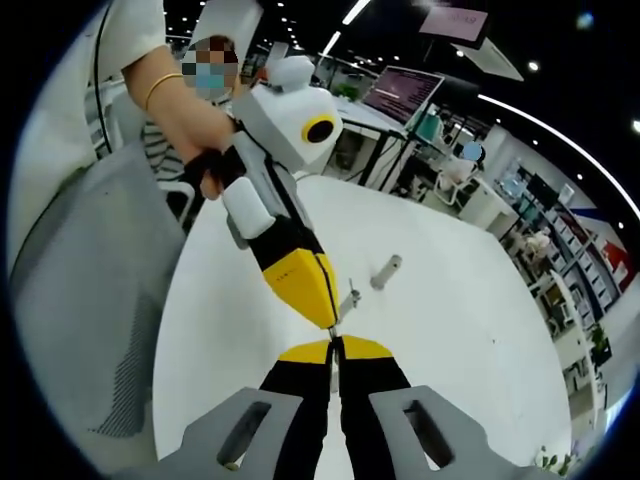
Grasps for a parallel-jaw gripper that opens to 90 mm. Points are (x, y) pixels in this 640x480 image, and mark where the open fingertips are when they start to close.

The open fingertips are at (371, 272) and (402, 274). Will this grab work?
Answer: Yes

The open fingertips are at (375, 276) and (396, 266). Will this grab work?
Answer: Yes

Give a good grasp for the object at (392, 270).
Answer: [[377, 263], [396, 280]]

